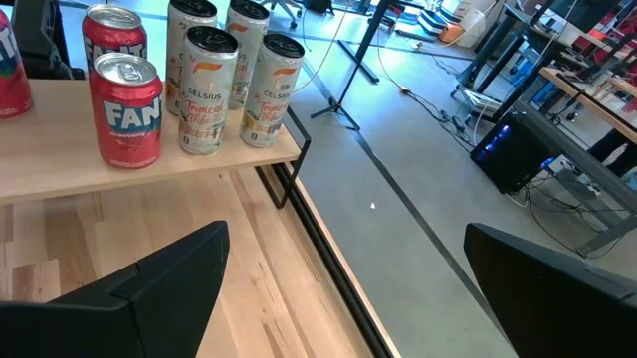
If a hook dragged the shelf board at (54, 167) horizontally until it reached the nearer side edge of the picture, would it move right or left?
Left

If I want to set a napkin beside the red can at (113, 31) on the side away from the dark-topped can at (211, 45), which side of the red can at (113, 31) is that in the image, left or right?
Left

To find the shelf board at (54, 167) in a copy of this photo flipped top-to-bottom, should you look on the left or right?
Left

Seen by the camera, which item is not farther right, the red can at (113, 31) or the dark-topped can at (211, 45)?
The red can

